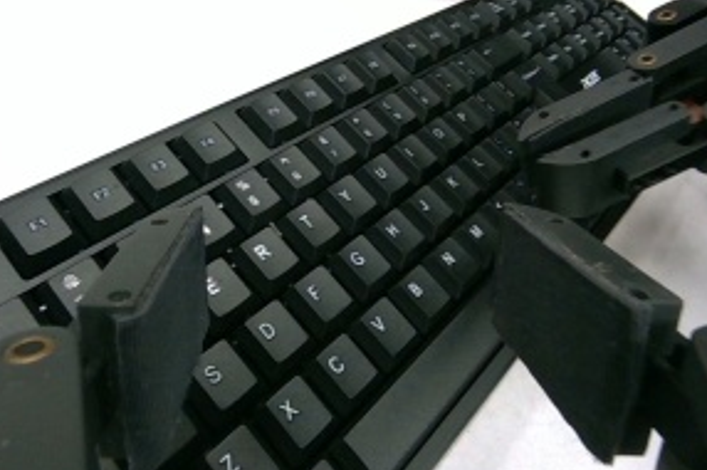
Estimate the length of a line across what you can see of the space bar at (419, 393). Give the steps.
Real span ≈ 1.6 cm
Edges: (400, 377), (444, 414)
Apparent span = √((444 − 400)² + (414 − 377)²) = 57 px
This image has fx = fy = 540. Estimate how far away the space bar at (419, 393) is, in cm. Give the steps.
Depth = focal length × real span / apparent span = 540 × 1.6 / 57 = 15.2 cm
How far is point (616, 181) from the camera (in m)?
0.156
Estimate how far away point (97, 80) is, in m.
0.202
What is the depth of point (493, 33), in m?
0.278
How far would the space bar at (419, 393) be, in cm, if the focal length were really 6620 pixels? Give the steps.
Depth = focal length × real span / apparent span = 6620 × 1.6 / 57 = 185.8 cm
